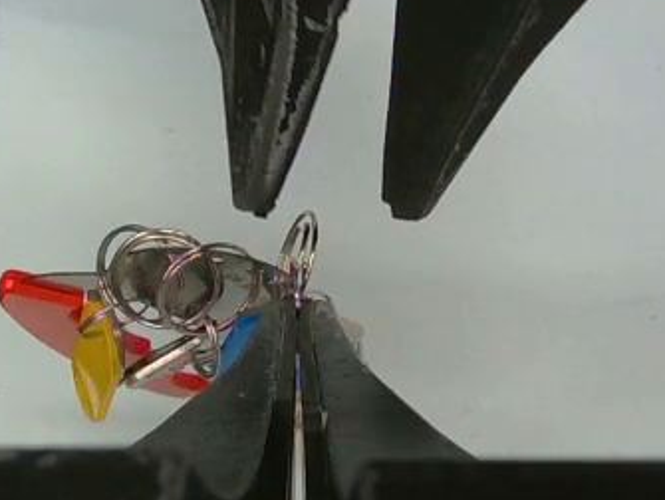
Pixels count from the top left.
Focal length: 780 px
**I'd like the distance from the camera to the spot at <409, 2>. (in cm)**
It's 15 centimeters away.

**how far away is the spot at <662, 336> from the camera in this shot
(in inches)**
Depth: 19 inches.

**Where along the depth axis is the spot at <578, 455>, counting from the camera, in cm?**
I'd say 43 centimeters.

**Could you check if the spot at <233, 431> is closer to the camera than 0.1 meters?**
Yep

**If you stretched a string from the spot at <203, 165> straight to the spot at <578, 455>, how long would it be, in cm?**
I'd say 26 centimeters.

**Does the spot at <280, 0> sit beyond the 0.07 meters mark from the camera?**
Yep

